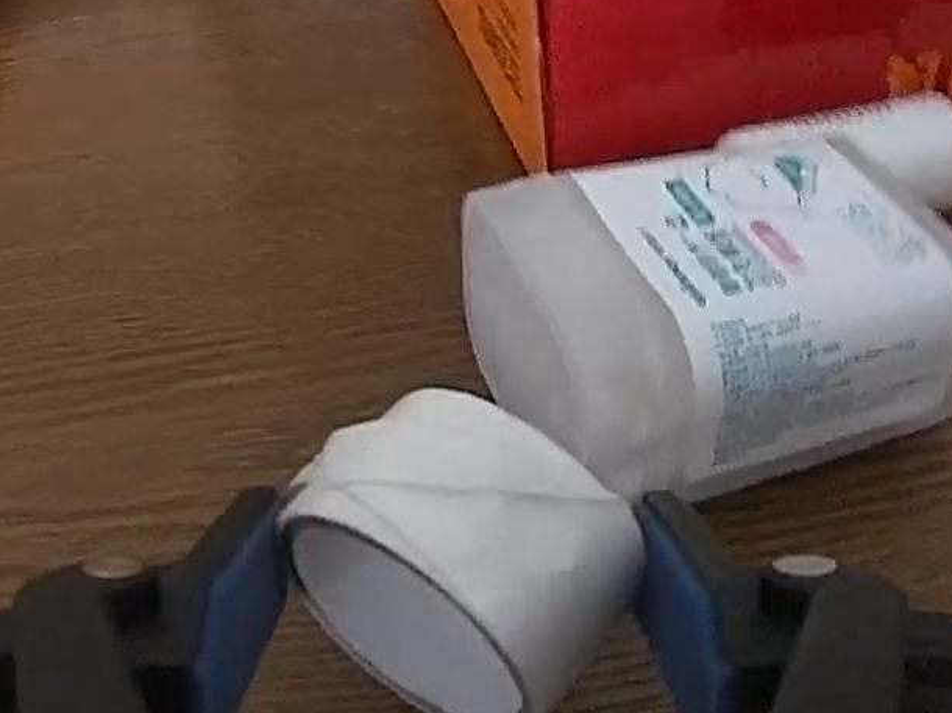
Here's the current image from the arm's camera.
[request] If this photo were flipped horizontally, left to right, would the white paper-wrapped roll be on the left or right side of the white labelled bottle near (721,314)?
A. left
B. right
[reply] B. right
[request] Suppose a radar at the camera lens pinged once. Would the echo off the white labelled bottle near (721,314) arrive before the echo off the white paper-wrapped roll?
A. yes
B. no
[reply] B. no
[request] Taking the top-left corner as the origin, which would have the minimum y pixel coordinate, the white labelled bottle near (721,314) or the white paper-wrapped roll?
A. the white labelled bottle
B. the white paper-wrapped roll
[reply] A. the white labelled bottle
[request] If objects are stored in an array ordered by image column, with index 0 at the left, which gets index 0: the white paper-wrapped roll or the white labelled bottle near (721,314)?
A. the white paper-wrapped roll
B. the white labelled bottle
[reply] A. the white paper-wrapped roll
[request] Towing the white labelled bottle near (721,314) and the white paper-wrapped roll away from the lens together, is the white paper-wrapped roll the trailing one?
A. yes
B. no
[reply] A. yes
